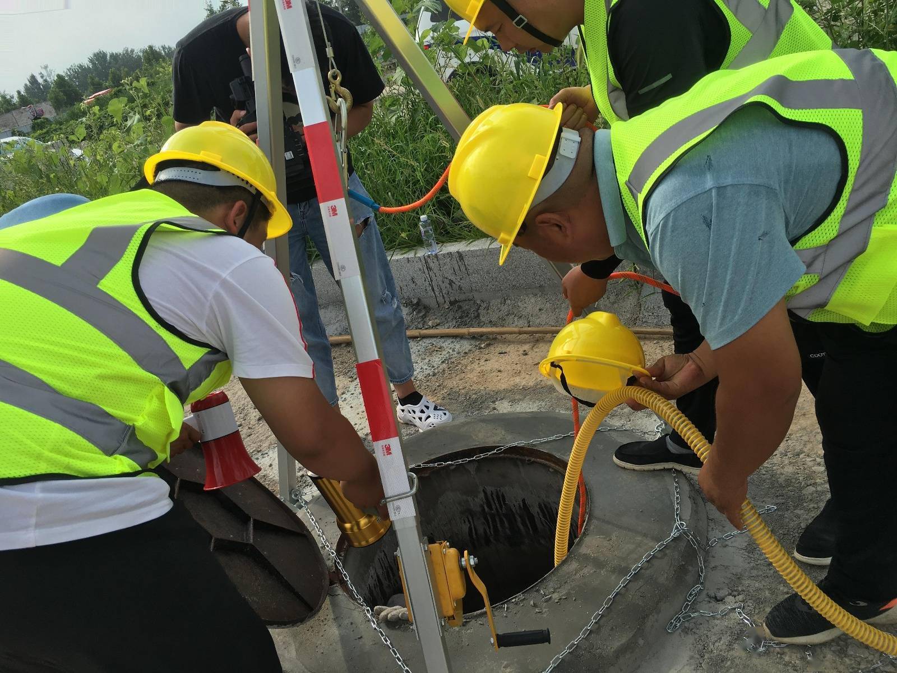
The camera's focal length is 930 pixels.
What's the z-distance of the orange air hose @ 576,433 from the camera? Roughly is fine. Somewhere near 225 centimetres.
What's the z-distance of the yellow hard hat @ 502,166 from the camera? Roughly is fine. Somewhere near 156 centimetres.
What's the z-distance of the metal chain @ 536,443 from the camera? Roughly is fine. Somewhere near 250 centimetres.
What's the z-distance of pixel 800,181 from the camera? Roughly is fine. Somewhere near 141 centimetres.
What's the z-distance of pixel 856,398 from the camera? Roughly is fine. Somewhere near 167 centimetres.
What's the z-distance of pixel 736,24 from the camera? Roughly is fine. Somewhere near 169 centimetres.
